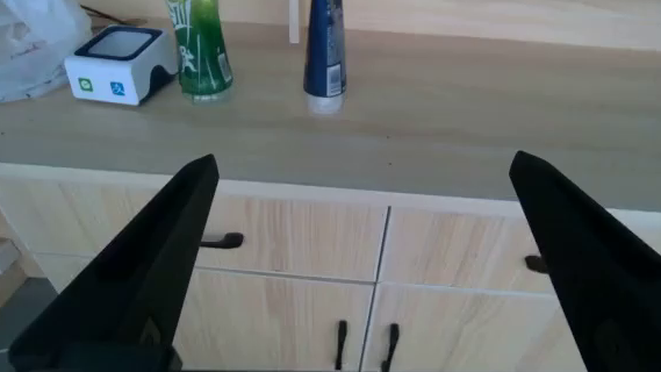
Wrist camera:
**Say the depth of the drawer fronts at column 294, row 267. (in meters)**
0.447 meters

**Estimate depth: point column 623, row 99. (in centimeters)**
56.4 centimeters

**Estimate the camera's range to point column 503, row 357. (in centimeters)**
60.4 centimeters

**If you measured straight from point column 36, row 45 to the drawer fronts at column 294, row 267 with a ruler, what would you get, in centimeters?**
58.8 centimeters

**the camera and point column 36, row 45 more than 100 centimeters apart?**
no

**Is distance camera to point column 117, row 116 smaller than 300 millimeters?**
no

